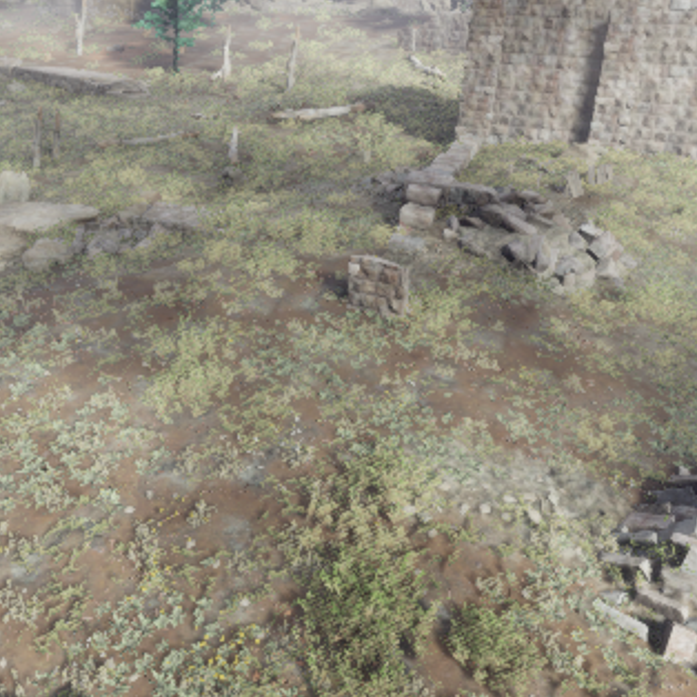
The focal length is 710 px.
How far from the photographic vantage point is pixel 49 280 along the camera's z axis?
16.8m

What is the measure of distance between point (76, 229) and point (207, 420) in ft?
31.3

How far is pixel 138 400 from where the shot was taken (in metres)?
12.8

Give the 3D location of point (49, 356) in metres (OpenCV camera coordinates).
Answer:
(-5.66, 0.10, 13.32)

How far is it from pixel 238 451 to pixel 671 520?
673 cm

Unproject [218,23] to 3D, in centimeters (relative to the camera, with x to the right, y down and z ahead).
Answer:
(-1178, -2954, 5979)

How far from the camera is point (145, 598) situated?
9.88m

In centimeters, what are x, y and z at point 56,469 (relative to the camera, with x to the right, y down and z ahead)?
(-458, 182, 1136)

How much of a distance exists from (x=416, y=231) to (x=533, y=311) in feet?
12.4

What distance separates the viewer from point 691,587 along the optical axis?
10.7 metres

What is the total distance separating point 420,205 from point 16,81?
3549cm

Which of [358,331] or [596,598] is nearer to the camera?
[596,598]

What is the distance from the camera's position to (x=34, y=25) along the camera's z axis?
6002cm

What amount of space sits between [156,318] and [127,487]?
13.8ft

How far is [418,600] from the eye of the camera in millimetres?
10466

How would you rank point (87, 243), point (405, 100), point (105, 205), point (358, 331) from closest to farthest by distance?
point (358, 331) → point (87, 243) → point (105, 205) → point (405, 100)

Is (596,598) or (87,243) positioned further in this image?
(87,243)

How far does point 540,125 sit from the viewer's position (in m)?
27.7

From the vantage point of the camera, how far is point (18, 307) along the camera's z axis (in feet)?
49.3

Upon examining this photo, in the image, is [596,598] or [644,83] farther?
[644,83]

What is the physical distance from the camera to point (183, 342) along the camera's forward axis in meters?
13.9

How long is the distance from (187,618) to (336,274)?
29.4 ft

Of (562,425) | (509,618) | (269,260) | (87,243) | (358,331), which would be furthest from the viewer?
(87,243)
